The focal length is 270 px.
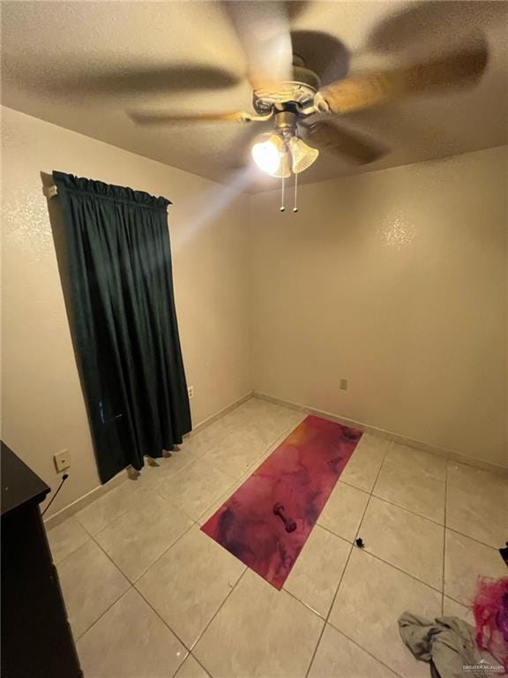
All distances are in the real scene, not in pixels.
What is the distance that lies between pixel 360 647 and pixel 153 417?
5.16ft

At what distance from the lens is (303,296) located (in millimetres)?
2594

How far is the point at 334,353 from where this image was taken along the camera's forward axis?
253cm

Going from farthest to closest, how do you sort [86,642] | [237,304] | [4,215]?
1. [237,304]
2. [4,215]
3. [86,642]

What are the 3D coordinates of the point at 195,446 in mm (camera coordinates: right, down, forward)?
(-503, 919, 2314)

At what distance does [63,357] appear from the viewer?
1558mm

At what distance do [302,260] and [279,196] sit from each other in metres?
0.66

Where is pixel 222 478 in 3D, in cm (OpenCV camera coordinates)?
(-23, 101, 195)

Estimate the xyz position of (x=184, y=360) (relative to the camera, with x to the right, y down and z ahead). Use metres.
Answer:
(-0.59, 0.18, 2.30)

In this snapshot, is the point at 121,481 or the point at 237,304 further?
the point at 237,304

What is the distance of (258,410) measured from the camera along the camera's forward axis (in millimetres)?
2865

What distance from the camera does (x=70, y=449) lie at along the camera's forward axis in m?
1.63

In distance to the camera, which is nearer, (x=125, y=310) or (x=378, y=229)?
(x=125, y=310)

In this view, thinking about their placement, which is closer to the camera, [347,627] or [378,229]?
[347,627]

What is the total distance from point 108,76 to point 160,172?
0.92 meters

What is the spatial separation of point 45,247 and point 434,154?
2420mm

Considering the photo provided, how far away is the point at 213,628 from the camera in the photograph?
3.72ft

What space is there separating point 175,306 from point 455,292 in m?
2.05

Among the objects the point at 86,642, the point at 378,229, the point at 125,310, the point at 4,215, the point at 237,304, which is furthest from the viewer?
the point at 237,304

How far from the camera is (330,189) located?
227cm

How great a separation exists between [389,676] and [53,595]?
1.21 m

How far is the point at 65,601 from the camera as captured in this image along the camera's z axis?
1.23 m

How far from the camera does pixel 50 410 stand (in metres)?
1.53
